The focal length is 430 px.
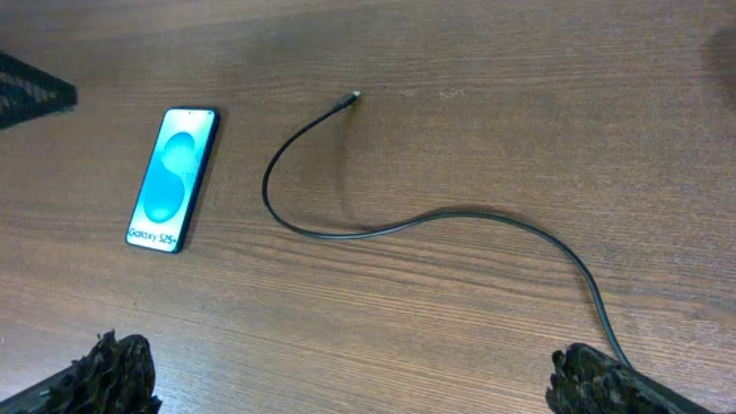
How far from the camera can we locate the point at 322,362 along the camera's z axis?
1.168 ft

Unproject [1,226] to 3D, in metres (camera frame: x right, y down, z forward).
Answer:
(-0.469, 0.025, 0.532)

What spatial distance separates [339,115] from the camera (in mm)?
416

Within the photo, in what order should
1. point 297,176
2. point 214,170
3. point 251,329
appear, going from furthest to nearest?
1. point 214,170
2. point 297,176
3. point 251,329

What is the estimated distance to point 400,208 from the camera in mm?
370

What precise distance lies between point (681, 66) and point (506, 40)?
0.443 feet

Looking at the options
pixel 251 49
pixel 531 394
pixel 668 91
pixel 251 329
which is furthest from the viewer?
pixel 251 49

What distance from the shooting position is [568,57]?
1.181ft

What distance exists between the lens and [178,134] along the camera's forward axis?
0.465 meters

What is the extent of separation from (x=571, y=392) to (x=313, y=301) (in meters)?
0.298

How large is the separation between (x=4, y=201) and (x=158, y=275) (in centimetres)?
29.3

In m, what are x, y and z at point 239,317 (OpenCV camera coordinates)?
(-0.118, 0.102, 0.391)

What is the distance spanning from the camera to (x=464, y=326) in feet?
1.080

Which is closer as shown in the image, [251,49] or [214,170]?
[214,170]

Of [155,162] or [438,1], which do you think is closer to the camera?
[438,1]

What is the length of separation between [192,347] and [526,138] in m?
0.354

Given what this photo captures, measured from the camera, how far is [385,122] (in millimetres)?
397

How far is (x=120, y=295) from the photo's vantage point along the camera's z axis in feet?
1.451

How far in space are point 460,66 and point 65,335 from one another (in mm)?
495

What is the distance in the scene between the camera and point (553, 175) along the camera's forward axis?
33.8 cm

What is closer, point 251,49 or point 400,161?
point 400,161

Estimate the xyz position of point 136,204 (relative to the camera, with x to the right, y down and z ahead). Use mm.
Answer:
(-256, -3, 463)

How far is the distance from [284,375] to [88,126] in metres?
0.411
